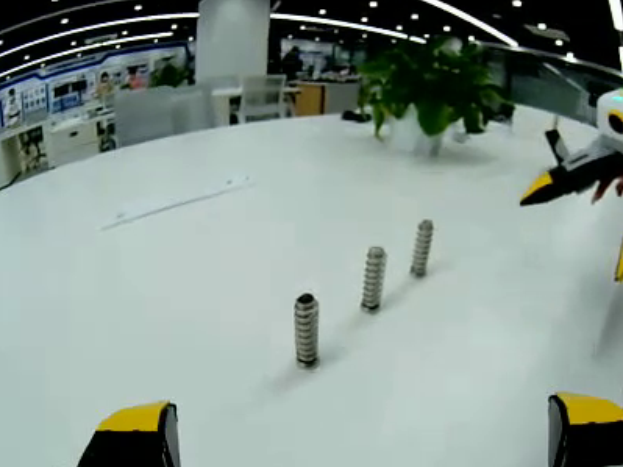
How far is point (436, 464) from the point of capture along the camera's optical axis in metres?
0.148

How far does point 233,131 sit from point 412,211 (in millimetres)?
707

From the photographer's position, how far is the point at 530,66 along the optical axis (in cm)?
487.0

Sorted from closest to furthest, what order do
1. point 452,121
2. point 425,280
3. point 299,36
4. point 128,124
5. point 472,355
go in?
point 472,355, point 425,280, point 452,121, point 128,124, point 299,36

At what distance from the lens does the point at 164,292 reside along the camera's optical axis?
0.297m

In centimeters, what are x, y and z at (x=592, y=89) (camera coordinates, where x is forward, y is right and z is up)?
(423.2, 529.4, 296.7)

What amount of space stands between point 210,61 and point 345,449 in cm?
613.6

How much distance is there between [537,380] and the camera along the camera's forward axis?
7.51 inches

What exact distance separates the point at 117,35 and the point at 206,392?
7608 mm

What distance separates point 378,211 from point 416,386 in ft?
0.957

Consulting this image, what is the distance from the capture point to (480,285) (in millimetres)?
304

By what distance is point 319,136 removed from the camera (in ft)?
2.978

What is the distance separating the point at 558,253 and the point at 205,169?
63.5 centimetres

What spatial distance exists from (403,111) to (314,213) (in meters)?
0.442

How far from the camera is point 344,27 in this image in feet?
18.986

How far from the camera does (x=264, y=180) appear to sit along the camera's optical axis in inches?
22.46

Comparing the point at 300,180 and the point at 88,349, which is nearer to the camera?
the point at 88,349

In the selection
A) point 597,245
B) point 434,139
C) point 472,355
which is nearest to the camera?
point 472,355

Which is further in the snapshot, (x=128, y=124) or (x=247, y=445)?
(x=128, y=124)

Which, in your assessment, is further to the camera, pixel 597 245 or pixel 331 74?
pixel 331 74

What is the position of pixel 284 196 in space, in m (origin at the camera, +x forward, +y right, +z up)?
(0.507, -0.041, 0.058)

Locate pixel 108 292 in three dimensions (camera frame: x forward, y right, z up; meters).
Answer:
(0.293, -0.213, -0.057)

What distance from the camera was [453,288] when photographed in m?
0.301
